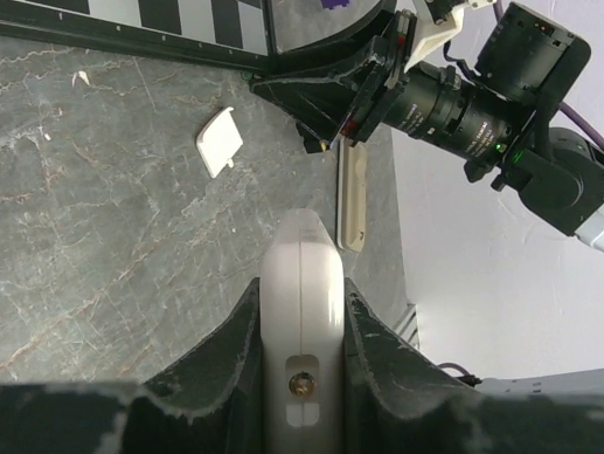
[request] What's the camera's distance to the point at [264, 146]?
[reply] About 43.8 centimetres from the camera.
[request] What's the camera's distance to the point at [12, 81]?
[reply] About 23.5 centimetres from the camera.
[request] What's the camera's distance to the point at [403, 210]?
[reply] About 84.2 centimetres from the camera.
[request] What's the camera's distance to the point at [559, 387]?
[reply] About 52.0 centimetres from the camera.
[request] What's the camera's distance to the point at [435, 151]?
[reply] About 80.4 centimetres from the camera.
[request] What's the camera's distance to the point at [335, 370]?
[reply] About 8.3 centimetres from the camera.
